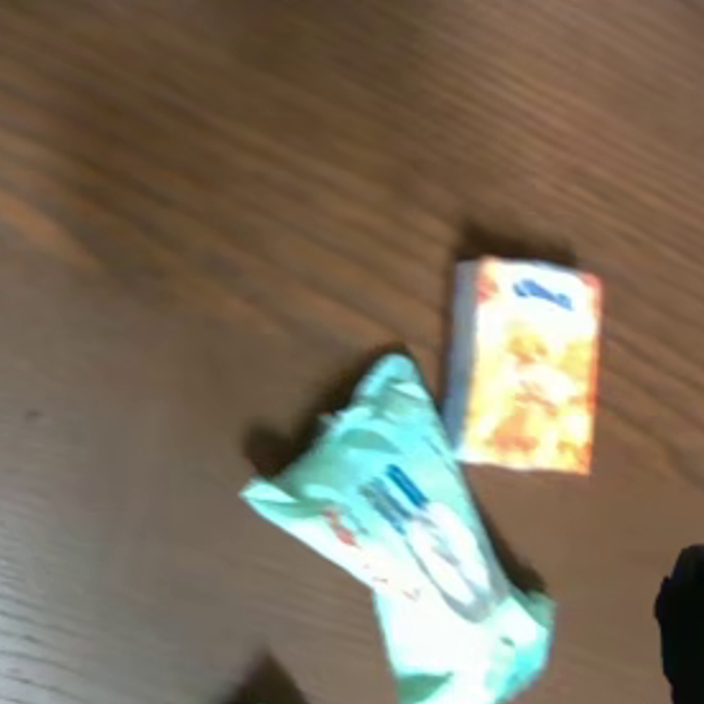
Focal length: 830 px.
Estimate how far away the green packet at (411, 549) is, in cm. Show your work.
Real size ≈ 11.2 cm
Edges: (325, 427), (512, 694)
Apparent size = sqrt((512 - 325)^2 + (694 - 427)^2) = 326 px
Distance = focal length * real size / apparent size = 830 * 11.2 / 326 = 28.5 cm
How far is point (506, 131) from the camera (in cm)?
33.4
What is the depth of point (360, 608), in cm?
30.9
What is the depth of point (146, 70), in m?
0.303
